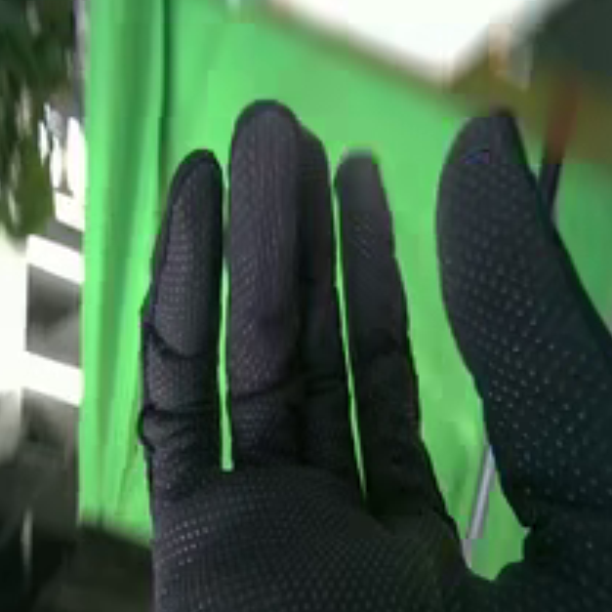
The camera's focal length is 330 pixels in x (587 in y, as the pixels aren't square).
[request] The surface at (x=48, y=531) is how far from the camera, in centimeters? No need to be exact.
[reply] 228 cm.
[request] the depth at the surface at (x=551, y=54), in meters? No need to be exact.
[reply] 0.22 m.
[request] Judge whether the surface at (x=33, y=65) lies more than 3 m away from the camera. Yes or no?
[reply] No.
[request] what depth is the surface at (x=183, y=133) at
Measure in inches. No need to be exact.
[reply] 46 in.
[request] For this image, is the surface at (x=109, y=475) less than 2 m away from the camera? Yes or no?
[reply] Yes.
